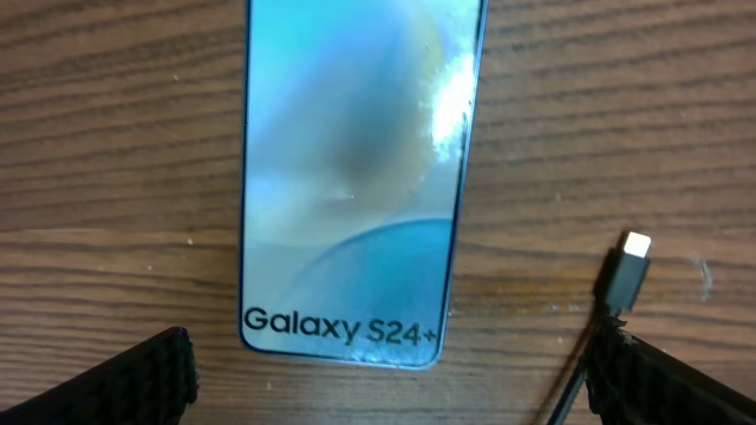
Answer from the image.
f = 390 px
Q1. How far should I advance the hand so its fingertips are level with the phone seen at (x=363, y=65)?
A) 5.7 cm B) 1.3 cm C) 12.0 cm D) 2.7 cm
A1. A)

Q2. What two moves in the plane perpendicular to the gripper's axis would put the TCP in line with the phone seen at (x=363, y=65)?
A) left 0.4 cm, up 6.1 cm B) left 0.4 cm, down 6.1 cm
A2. A)

